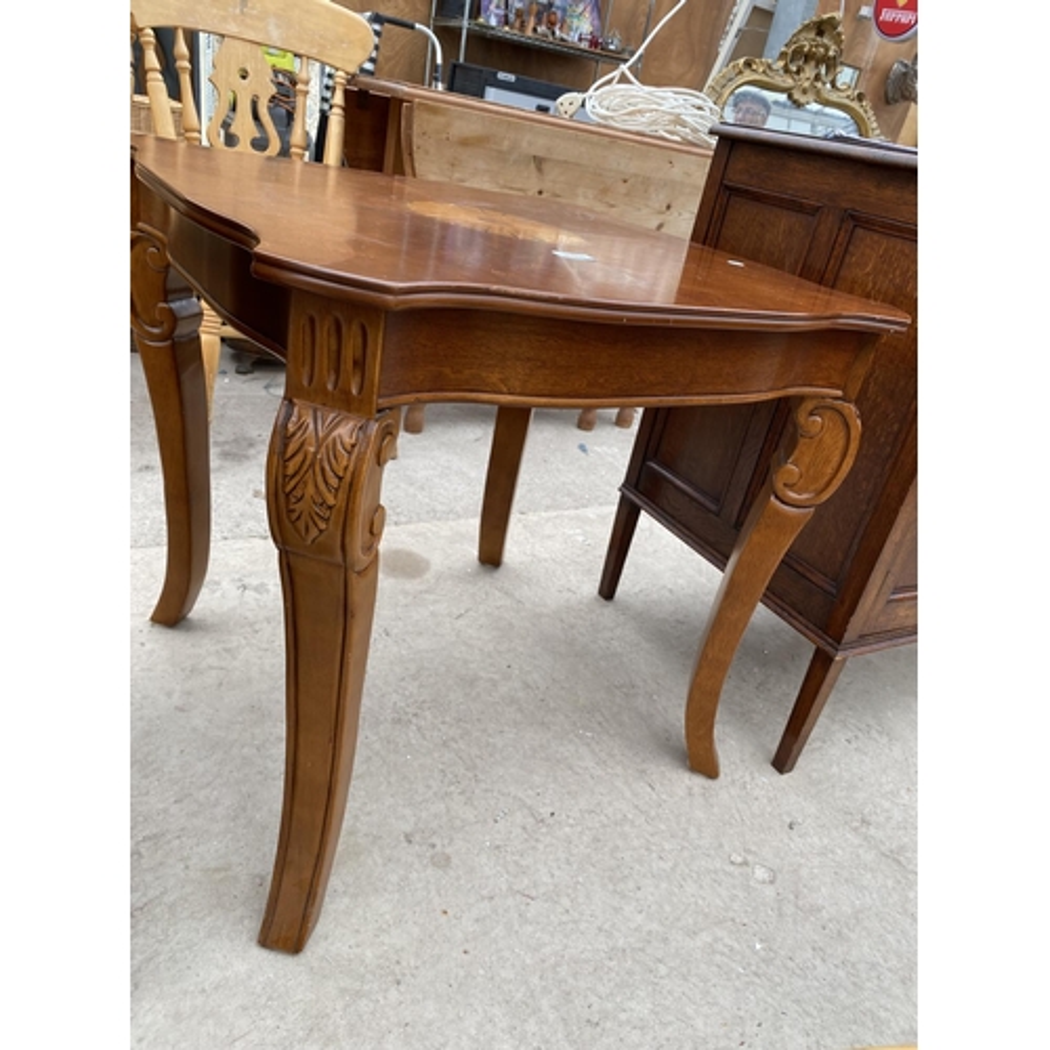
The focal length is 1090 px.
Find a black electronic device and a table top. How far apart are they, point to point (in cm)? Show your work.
Black electronic device: at (509, 89), depth ≈ 360.1 cm
Table top: at (473, 248), depth ≈ 121.2 cm
Difference in the image plane ≈ 113.0 cm
Depth difference = 360.1 − 121.2 = 238.9 cm
Straight-line distance = √(difference in the image plane² + depth difference²) = √(113.0² + 238.9²) = 264.3 cm
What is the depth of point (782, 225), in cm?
171.8
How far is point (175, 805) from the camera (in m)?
1.53
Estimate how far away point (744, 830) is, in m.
1.70
